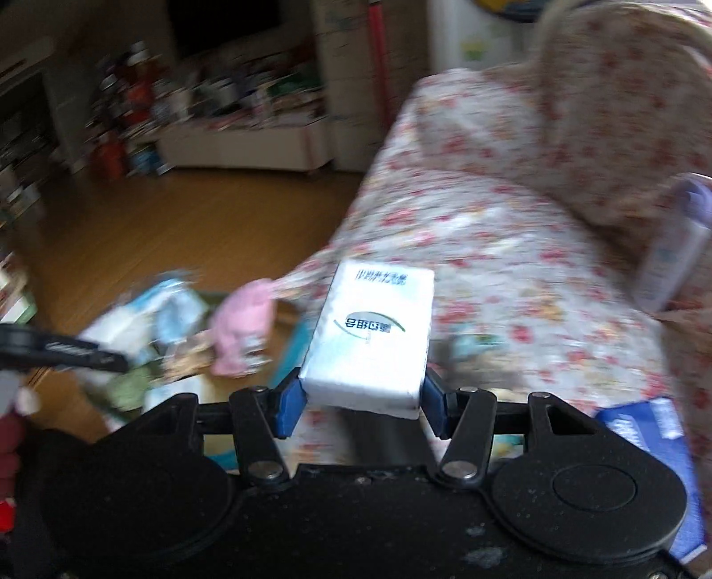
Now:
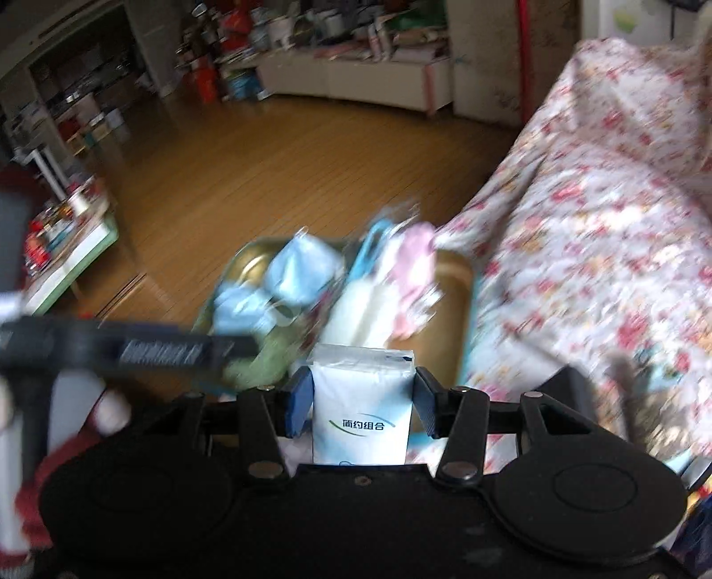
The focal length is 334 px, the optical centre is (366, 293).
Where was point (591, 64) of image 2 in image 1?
[430, 97]
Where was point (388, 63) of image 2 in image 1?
[270, 128]
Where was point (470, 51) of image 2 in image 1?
[345, 107]
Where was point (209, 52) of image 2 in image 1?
[116, 126]
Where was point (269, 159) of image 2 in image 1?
[168, 231]
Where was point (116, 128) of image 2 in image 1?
[33, 204]
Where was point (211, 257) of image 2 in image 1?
hidden
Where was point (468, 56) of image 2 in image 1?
[344, 112]
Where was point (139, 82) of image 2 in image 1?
[52, 157]
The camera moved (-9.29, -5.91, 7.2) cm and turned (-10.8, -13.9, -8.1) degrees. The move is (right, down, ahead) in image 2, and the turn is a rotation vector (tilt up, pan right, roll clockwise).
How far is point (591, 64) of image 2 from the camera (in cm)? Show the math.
Match in image 1: (430, 97)
Lens distortion: too large to triangulate
Depth ~ 41.1 cm
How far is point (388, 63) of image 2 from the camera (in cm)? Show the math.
Match in image 1: (270, 128)
Lens distortion: too large to triangulate
Depth ~ 129.6 cm
